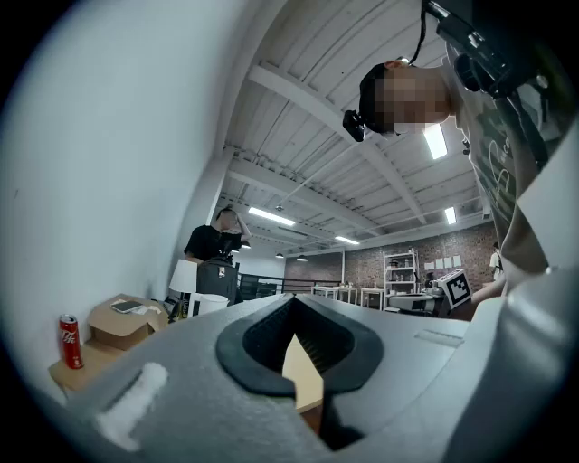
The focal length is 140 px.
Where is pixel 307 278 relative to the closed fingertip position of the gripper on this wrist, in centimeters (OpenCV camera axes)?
(69.0, 215.5, 569.1)

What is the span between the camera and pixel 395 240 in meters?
4.194

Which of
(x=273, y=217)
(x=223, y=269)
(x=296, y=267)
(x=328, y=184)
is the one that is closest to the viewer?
(x=223, y=269)

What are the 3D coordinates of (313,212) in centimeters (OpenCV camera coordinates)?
(68.3, -52.9, 415.1)

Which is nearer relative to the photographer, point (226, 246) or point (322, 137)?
point (226, 246)

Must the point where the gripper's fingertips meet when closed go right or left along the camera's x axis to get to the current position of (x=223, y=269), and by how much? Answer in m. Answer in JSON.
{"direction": "left", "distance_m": 0.492}

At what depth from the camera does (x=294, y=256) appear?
6.217 metres

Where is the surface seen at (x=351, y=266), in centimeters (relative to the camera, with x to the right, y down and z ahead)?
(246.2, 152.8, 522.4)

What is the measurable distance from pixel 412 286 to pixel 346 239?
274.9cm

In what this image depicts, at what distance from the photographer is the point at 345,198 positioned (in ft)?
10.851

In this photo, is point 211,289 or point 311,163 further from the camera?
point 311,163

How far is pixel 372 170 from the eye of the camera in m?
2.238

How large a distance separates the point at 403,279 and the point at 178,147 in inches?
223.29

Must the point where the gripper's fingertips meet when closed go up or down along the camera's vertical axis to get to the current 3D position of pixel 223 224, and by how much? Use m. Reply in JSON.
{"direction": "up", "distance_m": 0.098}

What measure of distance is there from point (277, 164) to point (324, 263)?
444.8 cm

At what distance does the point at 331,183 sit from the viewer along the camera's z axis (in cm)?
281.3

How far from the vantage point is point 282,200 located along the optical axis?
2881mm

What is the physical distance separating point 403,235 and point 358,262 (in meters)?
1.987

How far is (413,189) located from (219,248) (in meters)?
3.805

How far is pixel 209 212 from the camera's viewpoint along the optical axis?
1.621m

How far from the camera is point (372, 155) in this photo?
5.269ft

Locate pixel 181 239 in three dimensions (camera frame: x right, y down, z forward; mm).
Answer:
(-1280, 118, 1338)

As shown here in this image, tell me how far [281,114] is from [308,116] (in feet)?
1.180

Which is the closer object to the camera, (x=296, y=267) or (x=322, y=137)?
(x=322, y=137)

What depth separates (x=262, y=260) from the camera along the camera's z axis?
5824 millimetres

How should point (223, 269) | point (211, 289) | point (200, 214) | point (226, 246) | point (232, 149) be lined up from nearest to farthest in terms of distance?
point (211, 289)
point (223, 269)
point (226, 246)
point (200, 214)
point (232, 149)

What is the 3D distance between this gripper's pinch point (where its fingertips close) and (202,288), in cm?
91.3
